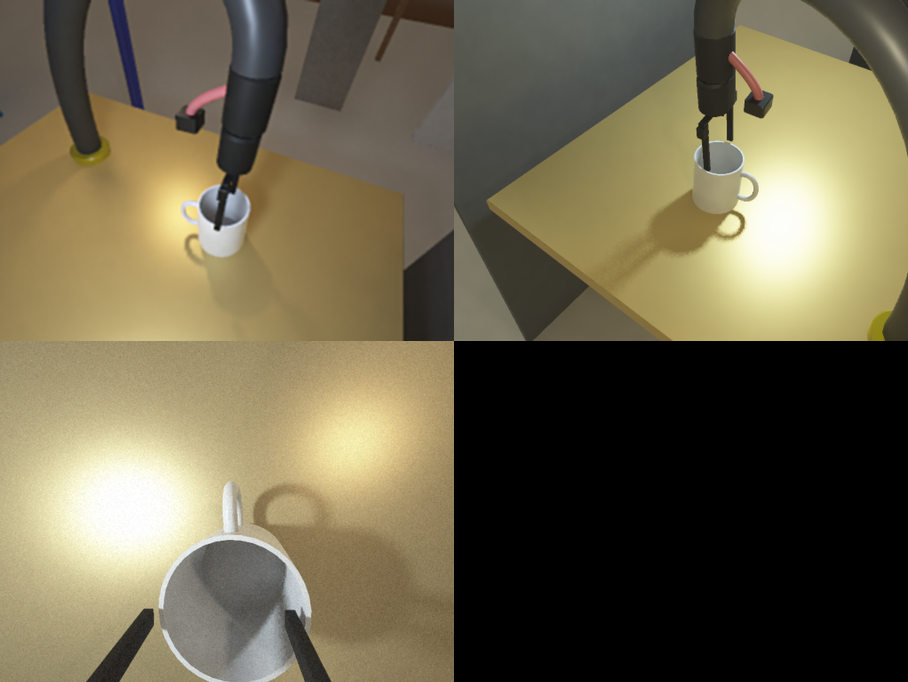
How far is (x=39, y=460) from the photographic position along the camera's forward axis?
0.271 meters

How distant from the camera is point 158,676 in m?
0.258

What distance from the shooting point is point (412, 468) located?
8.75 inches

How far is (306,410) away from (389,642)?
23.9 cm

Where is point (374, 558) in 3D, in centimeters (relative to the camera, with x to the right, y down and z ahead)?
(14.2, 4.5, 22.8)

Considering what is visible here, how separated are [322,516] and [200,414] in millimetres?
161

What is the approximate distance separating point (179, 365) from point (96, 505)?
0.173 meters

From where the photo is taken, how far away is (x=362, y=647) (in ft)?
0.758

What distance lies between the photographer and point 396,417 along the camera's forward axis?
223 mm

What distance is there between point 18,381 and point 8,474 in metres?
0.106

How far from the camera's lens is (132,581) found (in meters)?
0.260

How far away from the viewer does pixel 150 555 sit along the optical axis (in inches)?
10.10

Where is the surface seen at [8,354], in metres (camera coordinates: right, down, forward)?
(-0.248, -0.178, 0.273)

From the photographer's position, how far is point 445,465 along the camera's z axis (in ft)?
0.717

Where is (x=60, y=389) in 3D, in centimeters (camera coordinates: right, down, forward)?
(-18.4, -13.5, 26.6)

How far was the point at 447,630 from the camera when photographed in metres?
0.221

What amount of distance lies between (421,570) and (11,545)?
0.434 meters

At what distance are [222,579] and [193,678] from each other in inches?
4.38
